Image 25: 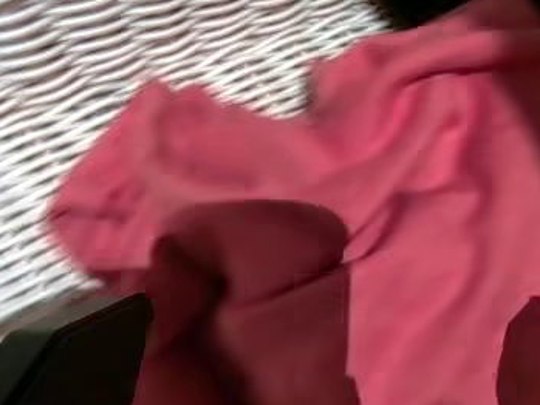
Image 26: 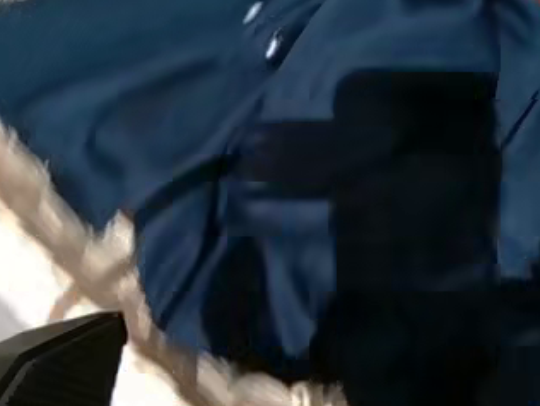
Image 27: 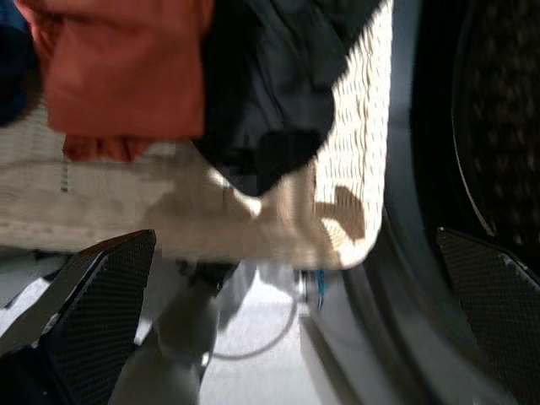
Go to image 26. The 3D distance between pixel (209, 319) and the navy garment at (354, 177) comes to 7 centimetres.
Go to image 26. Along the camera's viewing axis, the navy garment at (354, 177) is 24 centimetres out.
